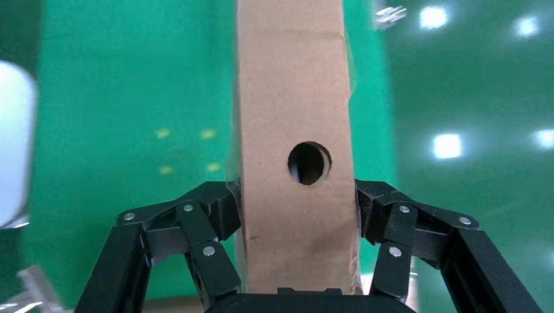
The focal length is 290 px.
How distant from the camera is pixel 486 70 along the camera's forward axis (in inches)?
23.91

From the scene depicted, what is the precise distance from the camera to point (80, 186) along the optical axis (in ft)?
1.418

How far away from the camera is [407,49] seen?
0.587 meters

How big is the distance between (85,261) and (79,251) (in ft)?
0.056

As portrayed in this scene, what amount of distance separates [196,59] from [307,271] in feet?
1.516

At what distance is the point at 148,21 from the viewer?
48.7cm

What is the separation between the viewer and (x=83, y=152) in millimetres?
439

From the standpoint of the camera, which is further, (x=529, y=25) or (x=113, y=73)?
(x=529, y=25)

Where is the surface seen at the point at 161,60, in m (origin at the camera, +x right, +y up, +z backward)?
(-0.200, 0.169, -0.482)

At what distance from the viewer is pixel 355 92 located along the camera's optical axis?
0.547 metres

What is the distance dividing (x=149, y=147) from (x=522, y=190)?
0.727m

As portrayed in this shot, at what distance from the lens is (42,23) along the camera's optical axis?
456 mm

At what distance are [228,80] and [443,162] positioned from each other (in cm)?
44.4

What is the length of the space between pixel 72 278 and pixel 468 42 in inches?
33.81

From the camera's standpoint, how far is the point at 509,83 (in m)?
0.611

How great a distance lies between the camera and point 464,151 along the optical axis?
0.575m

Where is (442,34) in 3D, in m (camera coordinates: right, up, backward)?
(0.351, 0.268, -0.606)

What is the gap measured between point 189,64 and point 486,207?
2.073ft

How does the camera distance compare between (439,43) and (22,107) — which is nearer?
(22,107)

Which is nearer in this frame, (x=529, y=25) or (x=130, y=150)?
(x=130, y=150)

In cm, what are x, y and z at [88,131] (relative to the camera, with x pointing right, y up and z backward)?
(-30.0, 4.5, -44.5)
